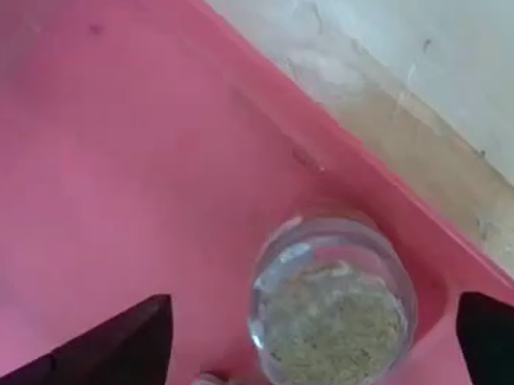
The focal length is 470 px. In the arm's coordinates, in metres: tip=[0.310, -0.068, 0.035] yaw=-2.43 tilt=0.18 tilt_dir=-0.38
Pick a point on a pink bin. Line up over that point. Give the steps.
Pink bin: at (23, 183)
Spot straight below the gripper: (316, 312)
Offset right in the image ≈ -0.100 m
Offset up in the image ≈ 0.026 m
Image right, in the arm's axes = (cos(yaw), sin(yaw)) = (cos(-2.43), sin(-2.43)) = (-0.757, -0.653)
Image up, in the arm's axes = (-sin(yaw), cos(yaw)) = (0.653, -0.757)
Move = offset right × image right + offset up × image up = -0.100 × (-0.757, -0.653) + 0.026 × (0.653, -0.757) = (0.093, 0.046) m
New position = tip + move = (0.310, -0.068) + (0.093, 0.046) = (0.403, -0.022) m
Distance to move = √(0.093² + 0.046²) = 0.104 m
Already lined up (within 0.02 m)? 0.104 ≥ 0.02, so no
